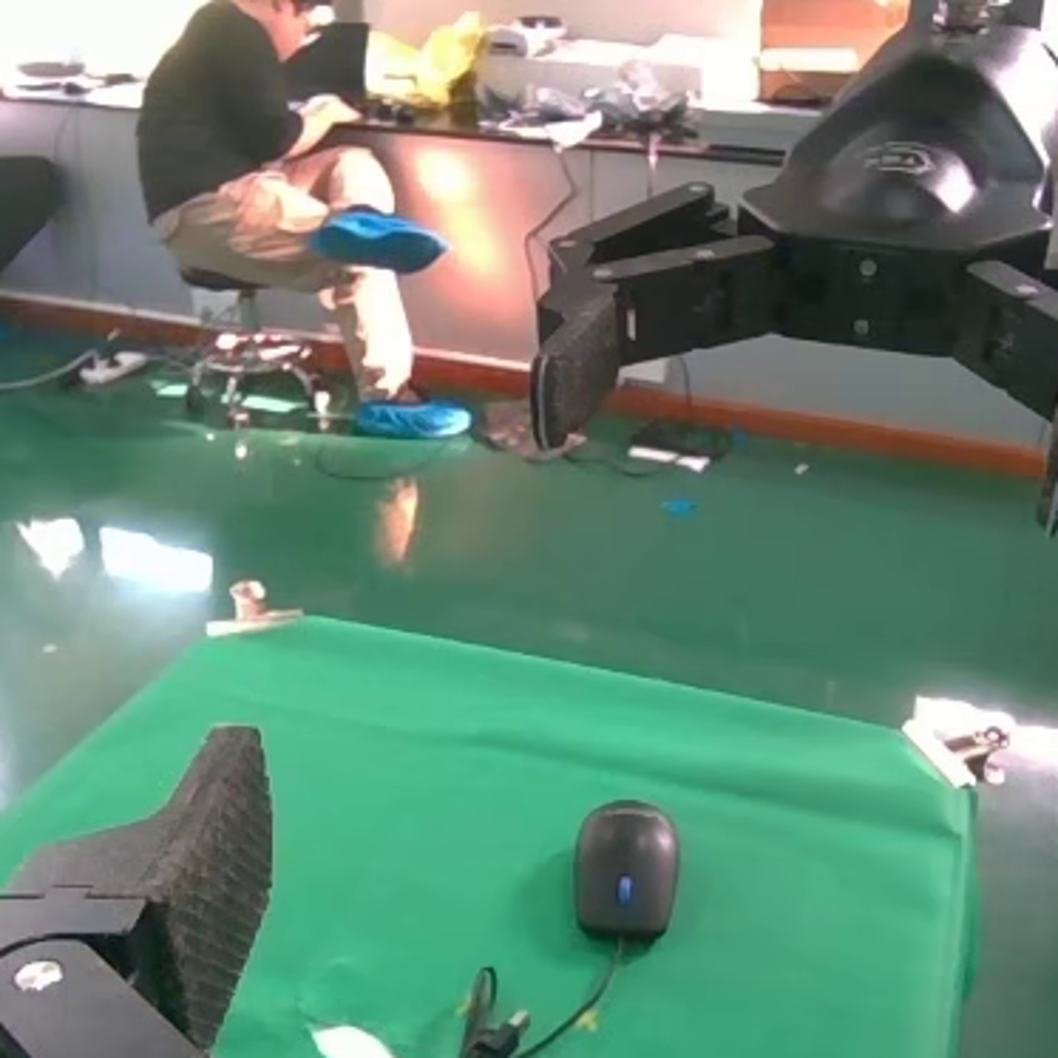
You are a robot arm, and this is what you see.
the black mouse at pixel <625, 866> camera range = 69.0 cm
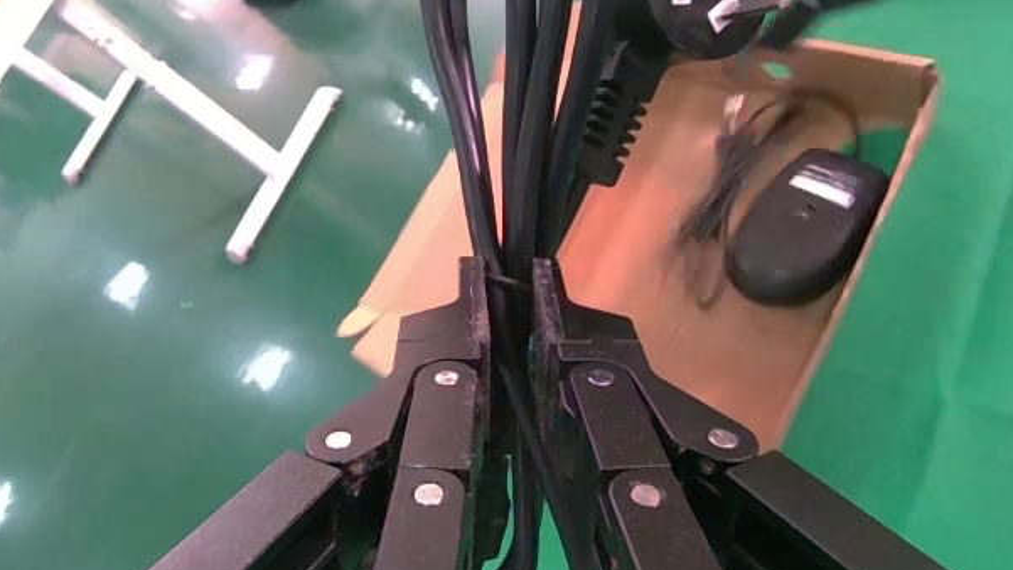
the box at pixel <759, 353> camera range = 40.3 cm
